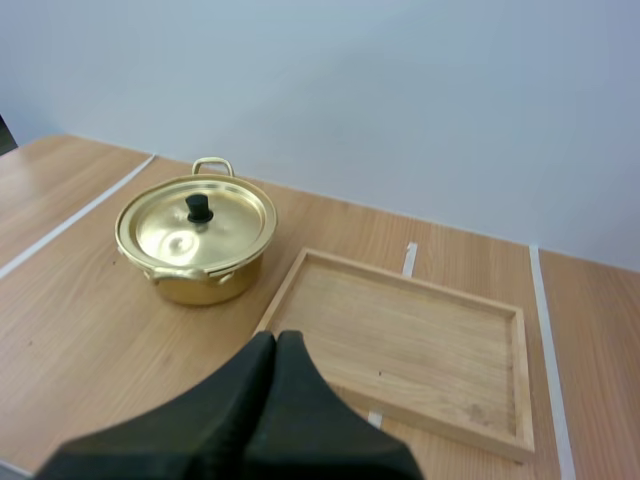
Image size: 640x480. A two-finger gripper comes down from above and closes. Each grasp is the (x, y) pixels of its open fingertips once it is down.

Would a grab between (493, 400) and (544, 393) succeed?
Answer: No

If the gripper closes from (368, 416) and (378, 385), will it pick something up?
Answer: Yes

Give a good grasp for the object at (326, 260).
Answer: [[373, 417], [381, 386]]

